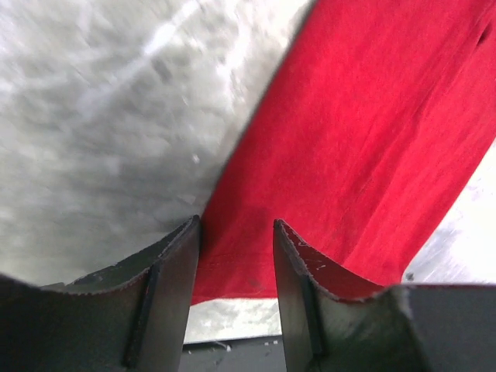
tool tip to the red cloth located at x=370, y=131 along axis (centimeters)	6.2
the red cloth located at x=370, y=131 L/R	right
